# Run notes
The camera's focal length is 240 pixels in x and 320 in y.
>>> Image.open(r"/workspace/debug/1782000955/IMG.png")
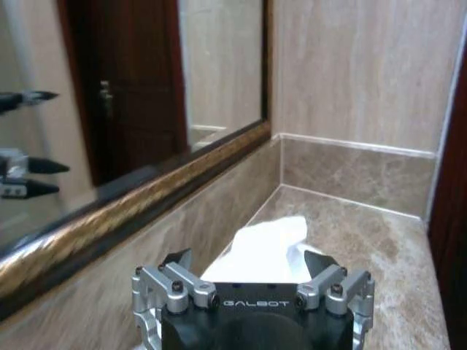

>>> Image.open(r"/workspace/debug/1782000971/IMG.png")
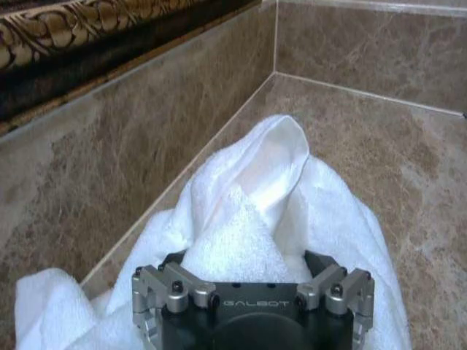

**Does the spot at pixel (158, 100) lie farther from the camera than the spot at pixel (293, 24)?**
no

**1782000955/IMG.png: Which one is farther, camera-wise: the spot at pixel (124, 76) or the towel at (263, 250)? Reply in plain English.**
In terms of distance to the camera, between the spot at pixel (124, 76) and the towel at (263, 250) the larger belongs to the spot at pixel (124, 76).

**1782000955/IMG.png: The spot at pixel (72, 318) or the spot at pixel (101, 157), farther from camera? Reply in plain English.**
Seen from the camera, of the spot at pixel (72, 318) and the spot at pixel (101, 157) the further one is the spot at pixel (101, 157).

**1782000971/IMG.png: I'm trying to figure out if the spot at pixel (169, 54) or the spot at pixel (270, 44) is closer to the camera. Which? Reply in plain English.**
Between the spot at pixel (169, 54) and the spot at pixel (270, 44), the one closer to the camera is the spot at pixel (169, 54).

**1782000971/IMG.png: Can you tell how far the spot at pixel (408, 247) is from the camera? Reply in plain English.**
The camera is separated from the spot at pixel (408, 247) by 24.3 centimeters.

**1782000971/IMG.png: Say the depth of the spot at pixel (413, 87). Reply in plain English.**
Looking through the camera, the spot at pixel (413, 87) is about 41.4 centimeters away.

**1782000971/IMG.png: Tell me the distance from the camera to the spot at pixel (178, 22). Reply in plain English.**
The distance from the camera to the spot at pixel (178, 22) is 25.8 centimeters.

